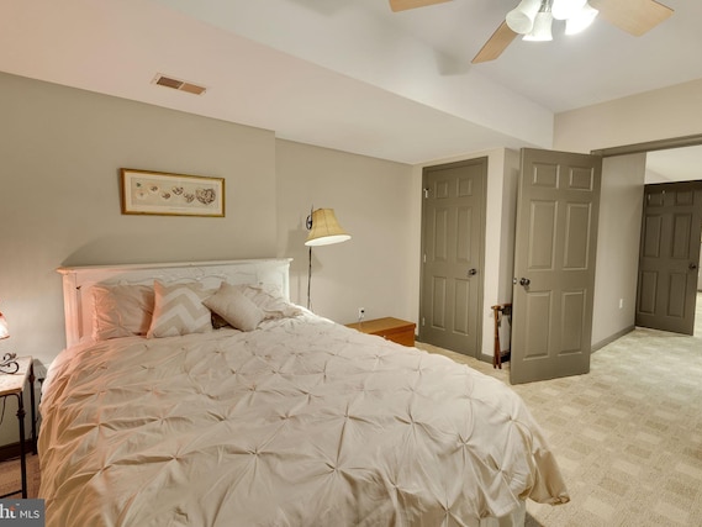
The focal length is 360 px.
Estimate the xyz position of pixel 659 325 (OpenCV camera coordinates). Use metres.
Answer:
(4.43, 0.88, 5.08)

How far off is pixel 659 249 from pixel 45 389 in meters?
6.85

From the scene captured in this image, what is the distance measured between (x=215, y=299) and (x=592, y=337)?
4219 millimetres

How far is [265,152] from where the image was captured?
3163mm

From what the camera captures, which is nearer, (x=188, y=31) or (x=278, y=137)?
(x=188, y=31)

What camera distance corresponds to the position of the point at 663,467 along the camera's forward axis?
2085 millimetres

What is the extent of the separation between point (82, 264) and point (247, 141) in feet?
5.05

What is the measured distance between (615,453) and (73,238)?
373 cm

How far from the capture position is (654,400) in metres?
2.95

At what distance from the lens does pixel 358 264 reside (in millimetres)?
4062

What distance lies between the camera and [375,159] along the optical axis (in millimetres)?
4138

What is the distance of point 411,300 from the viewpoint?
4.63 m

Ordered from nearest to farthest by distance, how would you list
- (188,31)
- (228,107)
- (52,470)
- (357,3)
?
(52,470), (188,31), (357,3), (228,107)

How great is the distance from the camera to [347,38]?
2.02m

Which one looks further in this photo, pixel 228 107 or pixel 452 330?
pixel 452 330

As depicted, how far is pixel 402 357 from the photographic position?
1799 mm

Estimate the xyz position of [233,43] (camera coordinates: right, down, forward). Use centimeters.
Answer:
(-57, -107, 175)

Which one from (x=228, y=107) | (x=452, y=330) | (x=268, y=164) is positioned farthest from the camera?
(x=452, y=330)

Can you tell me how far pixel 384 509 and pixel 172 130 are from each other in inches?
110

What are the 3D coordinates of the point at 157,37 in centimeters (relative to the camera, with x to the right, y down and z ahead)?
(-92, -108, 171)

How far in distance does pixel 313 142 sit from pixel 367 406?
9.30 ft

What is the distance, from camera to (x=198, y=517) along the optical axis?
2.70 ft
